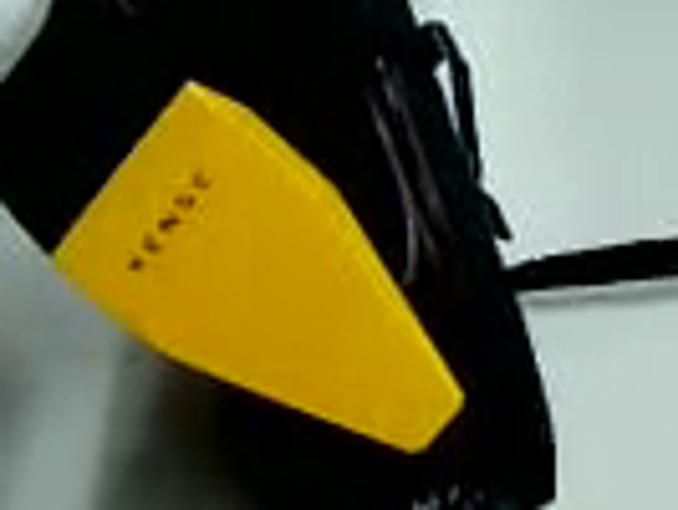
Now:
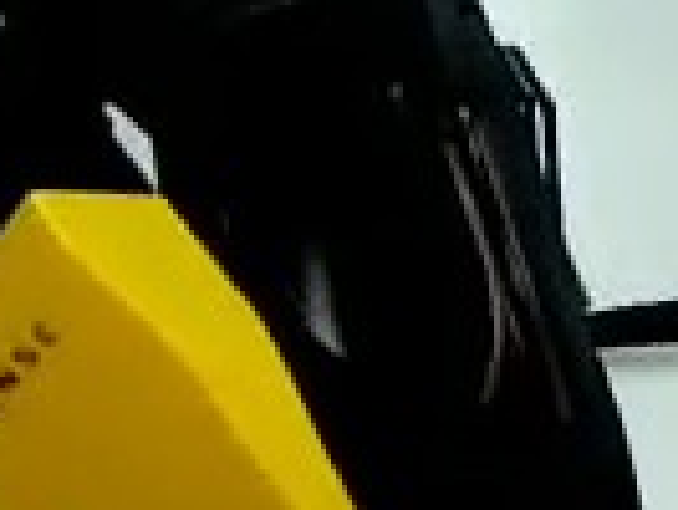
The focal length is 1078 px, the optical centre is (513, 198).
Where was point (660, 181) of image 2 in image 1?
[597, 155]
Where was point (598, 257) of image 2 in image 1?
[522, 216]
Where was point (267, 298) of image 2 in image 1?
moved
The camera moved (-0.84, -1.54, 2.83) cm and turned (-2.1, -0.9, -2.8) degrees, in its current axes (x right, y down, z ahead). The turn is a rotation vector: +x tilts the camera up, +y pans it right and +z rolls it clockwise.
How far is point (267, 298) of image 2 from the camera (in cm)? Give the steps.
Match in image 1: it moved, so can't triangulate
Depth ≈ 11.8 cm
